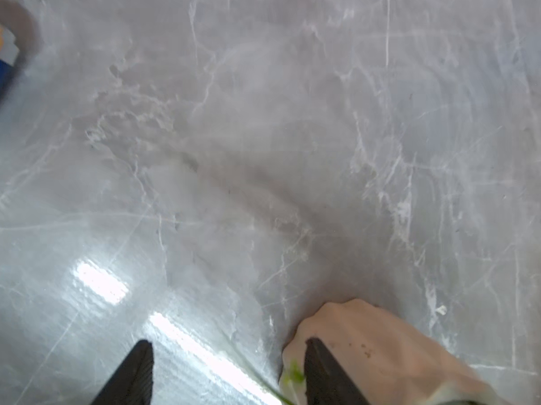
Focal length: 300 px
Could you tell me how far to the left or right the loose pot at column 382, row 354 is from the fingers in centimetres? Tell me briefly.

6.7cm right or so.

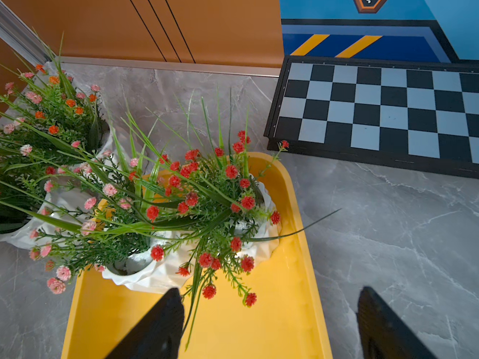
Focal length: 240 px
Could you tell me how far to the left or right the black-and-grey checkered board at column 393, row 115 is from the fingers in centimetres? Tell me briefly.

17.0cm right or so.

